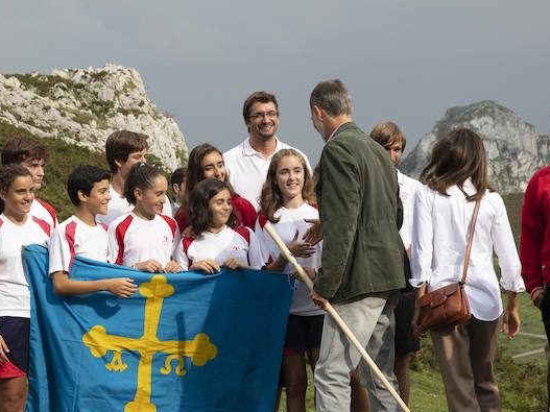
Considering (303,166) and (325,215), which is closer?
(325,215)

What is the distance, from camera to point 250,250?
302 inches

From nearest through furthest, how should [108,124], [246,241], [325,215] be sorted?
1. [325,215]
2. [246,241]
3. [108,124]

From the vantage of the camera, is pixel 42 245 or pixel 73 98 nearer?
pixel 42 245

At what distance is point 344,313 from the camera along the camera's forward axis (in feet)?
21.7

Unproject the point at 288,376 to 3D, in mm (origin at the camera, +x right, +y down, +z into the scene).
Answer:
(112, 1404, 7616)

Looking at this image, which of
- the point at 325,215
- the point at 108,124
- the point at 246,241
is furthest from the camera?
the point at 108,124

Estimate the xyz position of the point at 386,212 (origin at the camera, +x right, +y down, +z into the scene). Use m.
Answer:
(0.80, 0.05, 6.70)

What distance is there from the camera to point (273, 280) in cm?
748

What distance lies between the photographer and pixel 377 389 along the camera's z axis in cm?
687

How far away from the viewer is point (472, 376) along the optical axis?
6.95 m

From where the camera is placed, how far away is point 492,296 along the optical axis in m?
6.92

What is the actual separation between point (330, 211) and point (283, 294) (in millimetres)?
1306

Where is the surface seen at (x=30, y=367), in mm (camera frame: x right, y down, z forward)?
(-1888, 1251, 7011)

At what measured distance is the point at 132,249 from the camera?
24.4 ft

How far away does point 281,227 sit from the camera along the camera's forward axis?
7578 millimetres

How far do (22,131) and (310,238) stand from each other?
4025cm

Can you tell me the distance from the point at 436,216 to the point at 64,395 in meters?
3.16

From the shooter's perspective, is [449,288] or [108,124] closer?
[449,288]

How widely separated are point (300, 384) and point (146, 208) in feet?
6.28

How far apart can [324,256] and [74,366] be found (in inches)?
86.7

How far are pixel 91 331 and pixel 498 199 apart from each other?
10.8 ft

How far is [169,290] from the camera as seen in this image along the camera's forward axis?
732 cm
